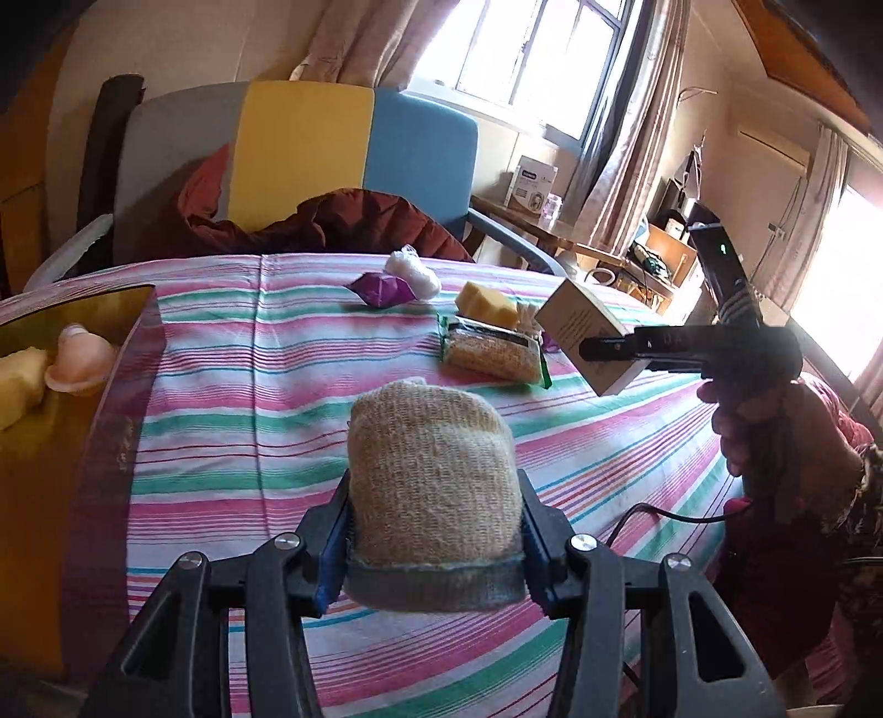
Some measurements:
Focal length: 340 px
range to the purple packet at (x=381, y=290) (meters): 0.32
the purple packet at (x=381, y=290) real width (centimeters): 3
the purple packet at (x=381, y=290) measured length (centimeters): 7
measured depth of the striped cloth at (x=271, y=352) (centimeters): 25
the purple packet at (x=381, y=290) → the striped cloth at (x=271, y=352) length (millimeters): 125
